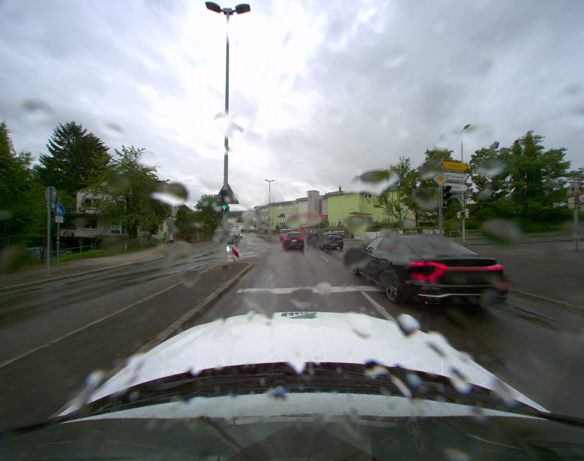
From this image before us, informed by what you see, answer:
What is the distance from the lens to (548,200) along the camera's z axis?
104 ft

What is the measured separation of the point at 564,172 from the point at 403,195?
69.9 ft

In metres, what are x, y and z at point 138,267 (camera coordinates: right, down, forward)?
(-7.42, 1.80, 10.29)

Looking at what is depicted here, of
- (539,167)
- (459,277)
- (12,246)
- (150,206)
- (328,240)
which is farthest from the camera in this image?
(539,167)

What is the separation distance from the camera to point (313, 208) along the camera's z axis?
59761 millimetres

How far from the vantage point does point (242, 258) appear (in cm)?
942

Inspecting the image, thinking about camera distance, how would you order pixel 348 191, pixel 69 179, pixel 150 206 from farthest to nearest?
pixel 348 191 > pixel 69 179 > pixel 150 206

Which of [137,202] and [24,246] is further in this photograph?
[137,202]

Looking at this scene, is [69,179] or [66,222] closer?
[66,222]

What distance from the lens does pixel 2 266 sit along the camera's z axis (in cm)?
854

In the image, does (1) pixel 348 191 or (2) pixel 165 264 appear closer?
(2) pixel 165 264

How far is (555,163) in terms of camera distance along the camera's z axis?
29.9 meters

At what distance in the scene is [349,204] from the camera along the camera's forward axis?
181 ft

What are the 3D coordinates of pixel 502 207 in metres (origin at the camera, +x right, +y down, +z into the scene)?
(28.14, -2.98, 29.78)

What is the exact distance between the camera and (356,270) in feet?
23.6

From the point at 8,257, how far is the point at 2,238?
1125 mm

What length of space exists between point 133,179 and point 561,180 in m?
56.3

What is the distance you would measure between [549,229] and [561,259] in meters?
35.2

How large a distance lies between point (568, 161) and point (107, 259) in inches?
2010

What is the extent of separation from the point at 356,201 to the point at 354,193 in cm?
207

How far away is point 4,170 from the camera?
867cm

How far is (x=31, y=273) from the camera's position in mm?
8319

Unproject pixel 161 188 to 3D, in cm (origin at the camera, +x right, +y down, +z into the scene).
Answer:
(-1709, -509, 2772)
